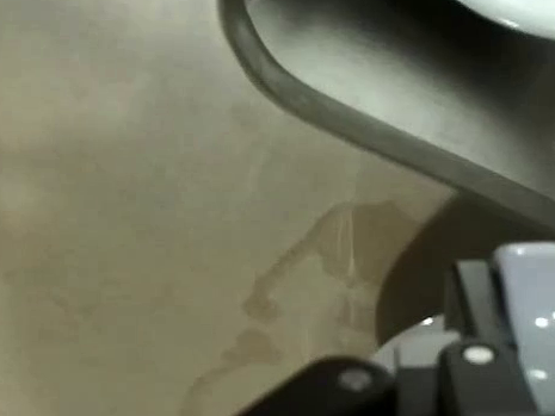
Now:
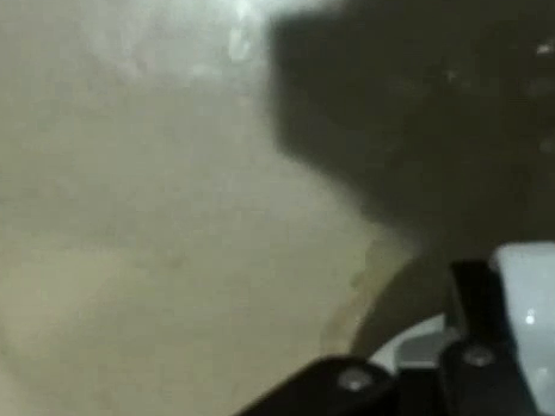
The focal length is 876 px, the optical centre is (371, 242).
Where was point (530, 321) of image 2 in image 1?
moved
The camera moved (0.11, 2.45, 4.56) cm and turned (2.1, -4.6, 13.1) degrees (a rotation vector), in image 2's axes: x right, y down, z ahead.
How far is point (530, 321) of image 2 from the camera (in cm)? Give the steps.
Same point in image 1: it moved, so can't triangulate
Depth by eye ≈ 14.3 cm
